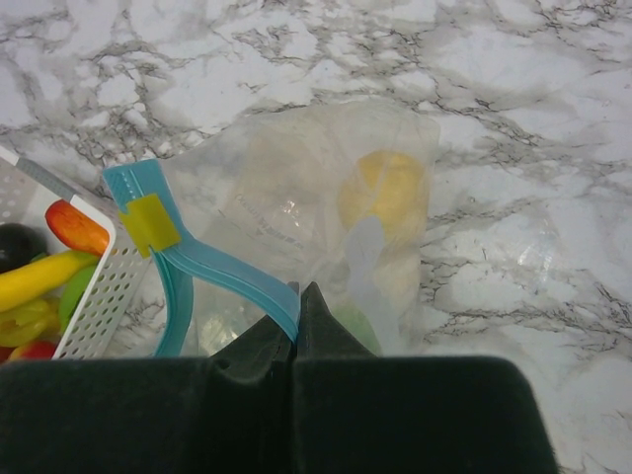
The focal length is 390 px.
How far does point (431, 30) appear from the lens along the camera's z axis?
1.246ft

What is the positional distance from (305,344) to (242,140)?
0.37 m

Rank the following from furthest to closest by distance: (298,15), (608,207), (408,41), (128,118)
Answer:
(128,118) > (298,15) > (408,41) > (608,207)

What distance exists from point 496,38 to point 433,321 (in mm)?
277

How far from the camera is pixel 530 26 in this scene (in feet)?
1.18

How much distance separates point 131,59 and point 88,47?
68 mm

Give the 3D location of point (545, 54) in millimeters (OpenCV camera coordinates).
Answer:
(210, -171, 355)

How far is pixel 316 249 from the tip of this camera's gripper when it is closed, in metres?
0.25

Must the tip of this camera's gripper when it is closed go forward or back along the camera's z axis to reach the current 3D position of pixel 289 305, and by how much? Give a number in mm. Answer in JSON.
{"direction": "back", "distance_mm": 35}

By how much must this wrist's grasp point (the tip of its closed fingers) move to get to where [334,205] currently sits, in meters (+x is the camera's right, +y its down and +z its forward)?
(0.022, -0.053, 0.246)

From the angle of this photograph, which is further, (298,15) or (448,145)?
(298,15)

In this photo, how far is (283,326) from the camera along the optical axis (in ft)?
0.32

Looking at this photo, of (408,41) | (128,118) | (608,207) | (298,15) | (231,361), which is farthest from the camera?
(128,118)

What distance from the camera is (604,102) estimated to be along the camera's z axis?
0.34 metres

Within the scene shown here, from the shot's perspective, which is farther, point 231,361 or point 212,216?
point 212,216

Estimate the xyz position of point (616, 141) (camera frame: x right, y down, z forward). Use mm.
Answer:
(264, -86, 339)

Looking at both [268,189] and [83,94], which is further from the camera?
[83,94]

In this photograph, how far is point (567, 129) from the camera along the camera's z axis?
0.35 metres

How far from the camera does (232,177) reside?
16.56 inches

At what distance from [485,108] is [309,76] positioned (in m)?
0.18

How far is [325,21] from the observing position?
40.5 centimetres

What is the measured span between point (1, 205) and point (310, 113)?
38.4 centimetres

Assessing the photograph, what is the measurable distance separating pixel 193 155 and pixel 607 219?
1.362 ft

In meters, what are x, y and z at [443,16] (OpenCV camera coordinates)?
(0.123, -0.219, 0.377)

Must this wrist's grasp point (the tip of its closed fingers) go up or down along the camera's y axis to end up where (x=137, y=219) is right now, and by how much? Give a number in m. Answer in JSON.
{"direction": "up", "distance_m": 0.025}

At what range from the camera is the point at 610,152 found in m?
0.34

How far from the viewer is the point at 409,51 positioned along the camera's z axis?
384 millimetres
